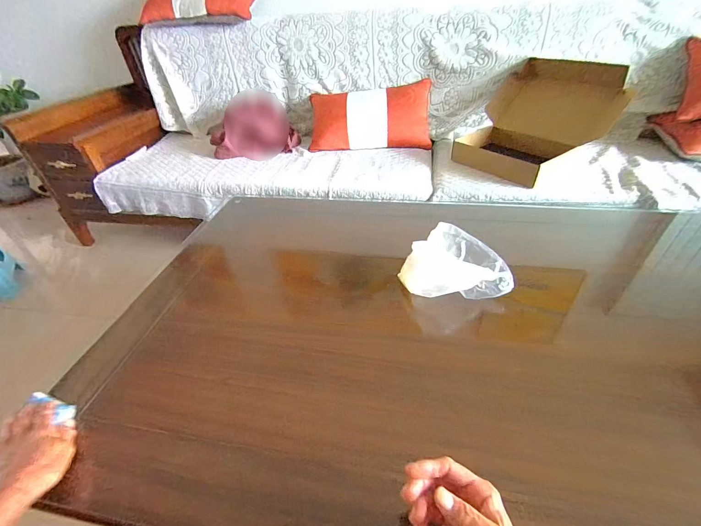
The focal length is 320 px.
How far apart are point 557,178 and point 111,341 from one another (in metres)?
1.351

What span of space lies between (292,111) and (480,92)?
3.037ft

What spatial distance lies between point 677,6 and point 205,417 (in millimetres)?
1982

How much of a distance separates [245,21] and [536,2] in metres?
1.247

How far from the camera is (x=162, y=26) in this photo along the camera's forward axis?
60.96 inches

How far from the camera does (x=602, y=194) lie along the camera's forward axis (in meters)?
1.086

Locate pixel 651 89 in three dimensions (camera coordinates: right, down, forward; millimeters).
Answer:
(1231, -710, 1320)

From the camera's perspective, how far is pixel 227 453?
1.351 ft

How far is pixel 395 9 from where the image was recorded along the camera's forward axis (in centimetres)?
139.3

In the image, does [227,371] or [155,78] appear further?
[155,78]

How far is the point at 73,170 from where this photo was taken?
4.649 ft

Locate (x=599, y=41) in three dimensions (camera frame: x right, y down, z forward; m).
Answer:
(0.998, -0.891, 1.295)

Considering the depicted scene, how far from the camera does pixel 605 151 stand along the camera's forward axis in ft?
4.402

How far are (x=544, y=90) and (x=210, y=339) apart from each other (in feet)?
5.250

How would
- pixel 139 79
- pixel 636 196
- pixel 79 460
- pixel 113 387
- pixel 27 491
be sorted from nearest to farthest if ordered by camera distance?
1. pixel 27 491
2. pixel 79 460
3. pixel 113 387
4. pixel 636 196
5. pixel 139 79

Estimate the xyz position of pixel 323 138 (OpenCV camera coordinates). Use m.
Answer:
(-0.130, -0.592, 1.536)

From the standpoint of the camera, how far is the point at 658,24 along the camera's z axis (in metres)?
1.233

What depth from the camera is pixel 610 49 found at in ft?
4.251

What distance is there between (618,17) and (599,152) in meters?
0.507

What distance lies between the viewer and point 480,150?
126.1 cm

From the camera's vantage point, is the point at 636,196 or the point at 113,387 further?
the point at 636,196

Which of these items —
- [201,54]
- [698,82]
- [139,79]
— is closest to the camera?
[698,82]

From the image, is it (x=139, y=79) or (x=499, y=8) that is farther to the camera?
(x=139, y=79)
